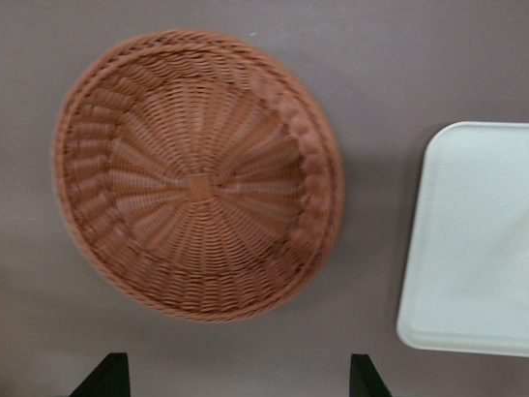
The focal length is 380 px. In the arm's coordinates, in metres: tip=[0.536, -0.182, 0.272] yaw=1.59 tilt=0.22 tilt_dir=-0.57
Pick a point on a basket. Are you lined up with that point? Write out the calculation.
Basket: pixel (197, 168)
Going straight down, the gripper lands at: (286, 204)
Gap right in the picture ≈ -0.093 m
Gap up in the picture ≈ 0.038 m
Picture right, in the arm's axes = (cos(yaw), sin(yaw)) = (cos(1.59), sin(1.59)) = (-0.019, 1.000)
Picture up, in the arm's axes = (-sin(yaw), cos(yaw)) = (-1.000, -0.019)
Move = gap right × picture right + gap up × picture up = -0.093 × (-0.019, 1.000) + 0.038 × (-1.000, -0.019) = (-0.036, -0.094) m
New position = tip + move = (0.536, -0.182) + (-0.036, -0.094) = (0.500, -0.276) m
Length of the move = √((-0.036)² + (-0.094)²) = 0.101 m
Lined up (within 0.02 m)? 0.101 ≥ 0.02, so no
